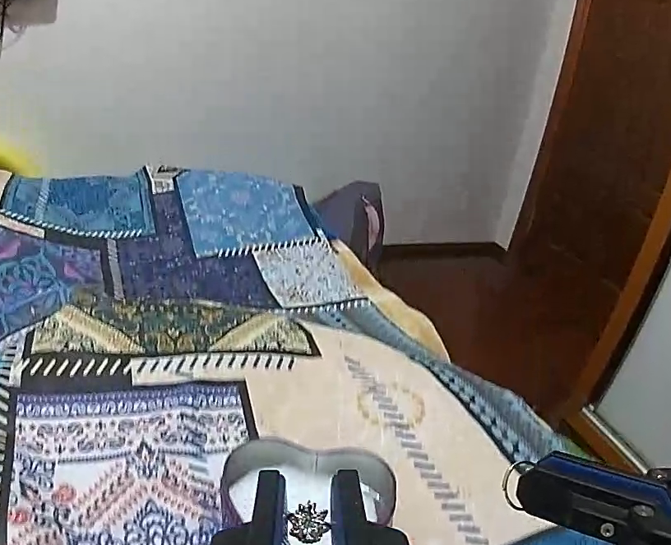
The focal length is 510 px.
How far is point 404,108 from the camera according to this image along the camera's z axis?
1.749m

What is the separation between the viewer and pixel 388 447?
0.335m

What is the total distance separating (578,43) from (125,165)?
5.907 ft

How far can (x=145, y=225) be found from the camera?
0.750 metres

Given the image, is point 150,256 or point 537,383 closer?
point 150,256

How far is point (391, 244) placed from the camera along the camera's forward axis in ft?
6.674

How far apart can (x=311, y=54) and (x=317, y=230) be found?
3.031ft

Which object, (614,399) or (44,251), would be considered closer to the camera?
(44,251)

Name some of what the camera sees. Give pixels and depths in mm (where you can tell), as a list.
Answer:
- small silver filigree charm (308, 523)
- patchwork bedspread (146, 422): 310 mm

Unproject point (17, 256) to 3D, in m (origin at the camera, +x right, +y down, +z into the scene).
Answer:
(-0.381, -0.034, 0.527)

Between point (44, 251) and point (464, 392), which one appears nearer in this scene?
point (464, 392)

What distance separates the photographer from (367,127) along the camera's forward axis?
5.638 feet

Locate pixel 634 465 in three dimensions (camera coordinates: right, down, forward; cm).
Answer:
(78.0, 45.8, 106.5)

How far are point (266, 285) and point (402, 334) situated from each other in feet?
0.664

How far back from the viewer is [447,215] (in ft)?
6.940

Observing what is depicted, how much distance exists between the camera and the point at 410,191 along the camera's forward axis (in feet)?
6.406

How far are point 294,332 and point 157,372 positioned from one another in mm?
134

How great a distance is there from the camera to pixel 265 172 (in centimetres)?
162.1
